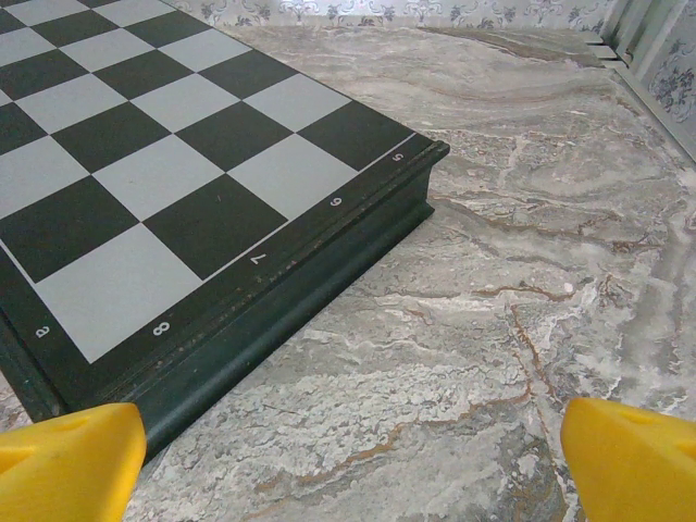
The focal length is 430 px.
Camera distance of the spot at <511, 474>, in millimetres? approximately 146 millimetres
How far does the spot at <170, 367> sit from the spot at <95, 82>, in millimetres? approximately 178 millimetres
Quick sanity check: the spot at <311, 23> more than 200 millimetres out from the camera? yes
